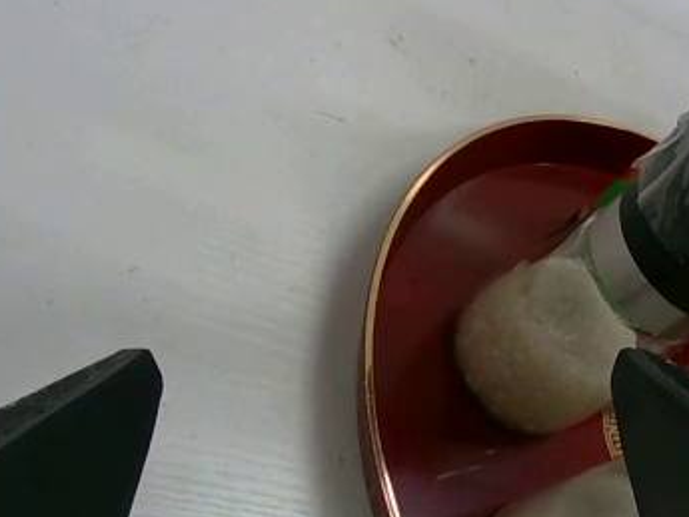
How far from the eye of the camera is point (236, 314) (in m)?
0.268

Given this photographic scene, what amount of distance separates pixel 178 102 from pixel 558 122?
170 mm

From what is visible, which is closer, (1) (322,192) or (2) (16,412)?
(2) (16,412)

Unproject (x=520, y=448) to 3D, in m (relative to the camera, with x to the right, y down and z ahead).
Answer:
(0.065, 0.071, 0.284)

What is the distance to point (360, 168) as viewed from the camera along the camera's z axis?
325mm

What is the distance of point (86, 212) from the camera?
265mm

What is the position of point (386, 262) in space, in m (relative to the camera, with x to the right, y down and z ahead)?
(0.015, 0.002, 0.278)

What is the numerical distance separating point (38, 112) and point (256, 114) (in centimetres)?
8.1

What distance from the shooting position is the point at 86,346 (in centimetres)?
24.2

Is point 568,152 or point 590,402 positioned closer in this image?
point 590,402

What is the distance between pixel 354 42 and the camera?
1.189ft

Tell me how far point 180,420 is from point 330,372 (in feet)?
0.180

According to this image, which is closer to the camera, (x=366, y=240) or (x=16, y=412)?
(x=16, y=412)

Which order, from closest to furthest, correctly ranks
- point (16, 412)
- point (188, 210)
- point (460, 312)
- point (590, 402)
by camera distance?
point (16, 412) < point (590, 402) < point (188, 210) < point (460, 312)

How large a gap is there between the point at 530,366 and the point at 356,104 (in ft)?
0.478

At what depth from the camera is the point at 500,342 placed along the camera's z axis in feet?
0.874

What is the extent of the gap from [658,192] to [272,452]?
0.140 meters

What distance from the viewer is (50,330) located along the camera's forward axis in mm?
240

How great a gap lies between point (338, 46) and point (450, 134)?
6.4 centimetres

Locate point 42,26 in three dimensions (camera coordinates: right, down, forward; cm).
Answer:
(-11.0, -8.5, 29.6)

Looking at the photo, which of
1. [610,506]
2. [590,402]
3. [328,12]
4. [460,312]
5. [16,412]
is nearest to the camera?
[16,412]

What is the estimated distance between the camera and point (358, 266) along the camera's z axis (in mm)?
299

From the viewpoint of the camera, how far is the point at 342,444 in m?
0.259
